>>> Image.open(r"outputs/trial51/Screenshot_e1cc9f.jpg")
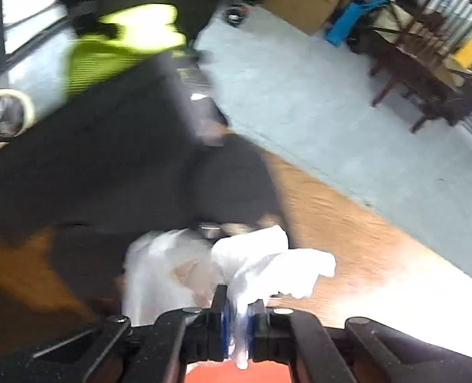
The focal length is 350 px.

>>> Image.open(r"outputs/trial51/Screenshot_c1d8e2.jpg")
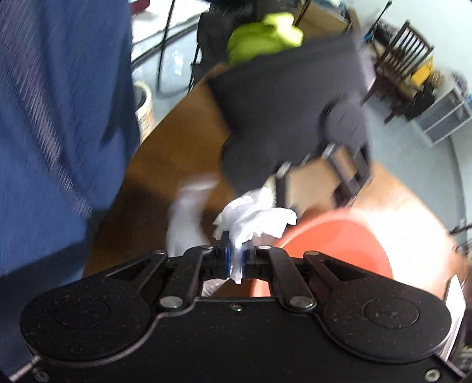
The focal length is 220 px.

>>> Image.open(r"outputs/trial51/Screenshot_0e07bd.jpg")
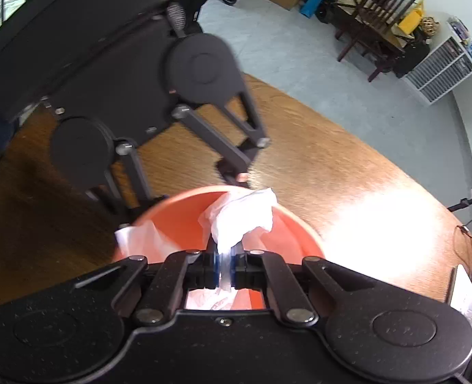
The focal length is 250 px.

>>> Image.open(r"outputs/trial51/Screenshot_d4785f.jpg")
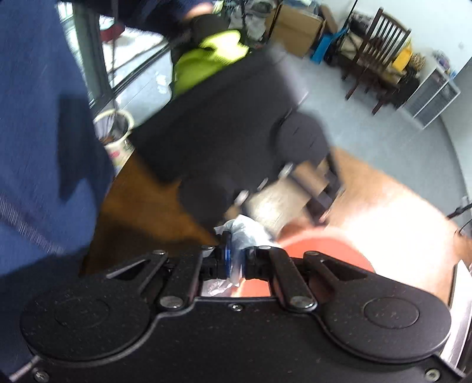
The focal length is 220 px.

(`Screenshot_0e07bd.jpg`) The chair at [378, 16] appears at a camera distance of 1.62 m.
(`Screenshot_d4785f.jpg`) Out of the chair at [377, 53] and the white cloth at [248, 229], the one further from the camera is the chair.
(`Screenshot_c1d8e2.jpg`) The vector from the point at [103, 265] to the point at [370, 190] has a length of 0.58 m.
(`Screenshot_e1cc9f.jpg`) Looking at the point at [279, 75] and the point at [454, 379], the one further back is the point at [279, 75].
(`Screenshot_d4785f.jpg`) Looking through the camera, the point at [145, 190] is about 0.31 m away.
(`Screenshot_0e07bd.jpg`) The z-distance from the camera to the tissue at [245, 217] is 0.13 m.
